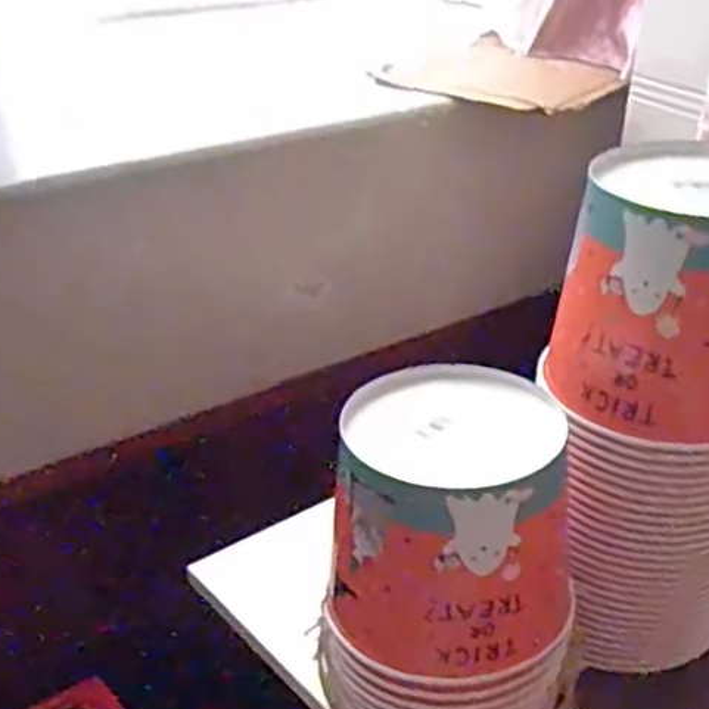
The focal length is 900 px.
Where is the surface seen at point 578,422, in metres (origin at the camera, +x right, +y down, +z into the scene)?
(0.136, 0.042, 0.539)

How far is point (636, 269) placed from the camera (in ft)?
1.729

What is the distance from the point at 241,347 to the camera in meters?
1.191

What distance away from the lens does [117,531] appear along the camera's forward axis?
106.9cm

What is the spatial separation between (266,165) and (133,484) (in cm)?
39.5

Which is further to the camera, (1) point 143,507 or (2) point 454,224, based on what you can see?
(2) point 454,224

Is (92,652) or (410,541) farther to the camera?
(92,652)

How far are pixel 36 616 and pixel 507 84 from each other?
0.974 metres

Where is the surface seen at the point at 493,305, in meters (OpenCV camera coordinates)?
(0.208, -0.065, 1.362)

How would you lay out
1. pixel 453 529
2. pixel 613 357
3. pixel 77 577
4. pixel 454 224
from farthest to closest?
pixel 454 224, pixel 77 577, pixel 613 357, pixel 453 529

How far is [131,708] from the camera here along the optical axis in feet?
3.607

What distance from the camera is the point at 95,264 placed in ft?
3.266

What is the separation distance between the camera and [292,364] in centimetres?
125.5

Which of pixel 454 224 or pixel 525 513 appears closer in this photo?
pixel 525 513

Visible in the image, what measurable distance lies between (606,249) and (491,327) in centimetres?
80.1

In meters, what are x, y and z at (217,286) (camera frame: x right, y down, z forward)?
(-0.162, -0.073, 1.130)

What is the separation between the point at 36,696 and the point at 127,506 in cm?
25.0

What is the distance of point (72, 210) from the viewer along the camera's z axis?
0.952 metres

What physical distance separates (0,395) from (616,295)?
2.231 ft

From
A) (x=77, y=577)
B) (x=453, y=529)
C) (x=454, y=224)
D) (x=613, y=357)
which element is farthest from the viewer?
(x=454, y=224)

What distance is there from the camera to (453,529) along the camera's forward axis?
487 millimetres

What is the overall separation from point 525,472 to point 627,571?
6.01 inches

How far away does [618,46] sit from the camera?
1.316 m
